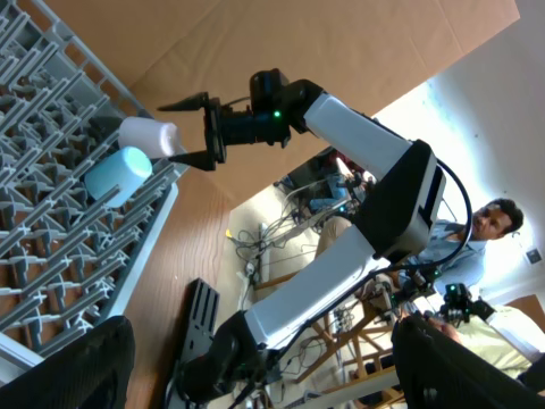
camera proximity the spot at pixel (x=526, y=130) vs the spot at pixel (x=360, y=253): spot at pixel (x=360, y=253)
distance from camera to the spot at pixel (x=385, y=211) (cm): 47
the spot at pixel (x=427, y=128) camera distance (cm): 347
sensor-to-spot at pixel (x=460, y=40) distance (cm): 78
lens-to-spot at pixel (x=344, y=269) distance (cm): 48
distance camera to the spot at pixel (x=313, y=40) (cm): 78
